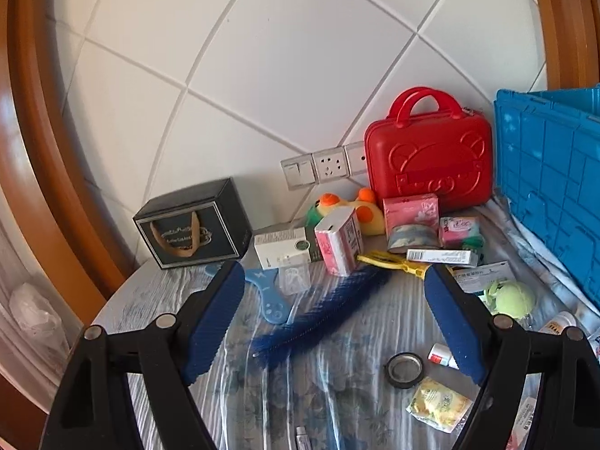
<question>So the gripper opens to 0.2 metres. Is one of the wall sockets too wide for it? Return JSON.</question>
<answer>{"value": false}</answer>
<question>To get the black gift box at (193,224) over to the green plush ball, would it have to move closer to the camera or farther from the camera? Return JSON.</question>
<answer>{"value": "closer"}</answer>
<question>Assuming the black gift box at (193,224) stays put, should the green plush ball be carried down or up in the picture to reach it? Return JSON.</question>
<answer>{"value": "up"}</answer>
